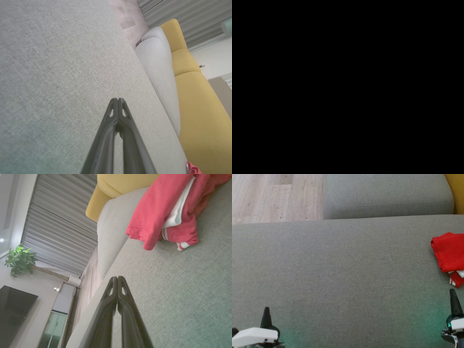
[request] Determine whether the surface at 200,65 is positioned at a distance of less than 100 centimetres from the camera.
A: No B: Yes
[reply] A
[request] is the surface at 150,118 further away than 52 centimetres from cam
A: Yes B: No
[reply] B
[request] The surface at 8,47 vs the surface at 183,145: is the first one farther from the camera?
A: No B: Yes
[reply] A
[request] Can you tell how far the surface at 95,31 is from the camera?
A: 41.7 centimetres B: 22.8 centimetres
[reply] B
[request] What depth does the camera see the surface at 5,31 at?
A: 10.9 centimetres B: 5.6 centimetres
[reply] A
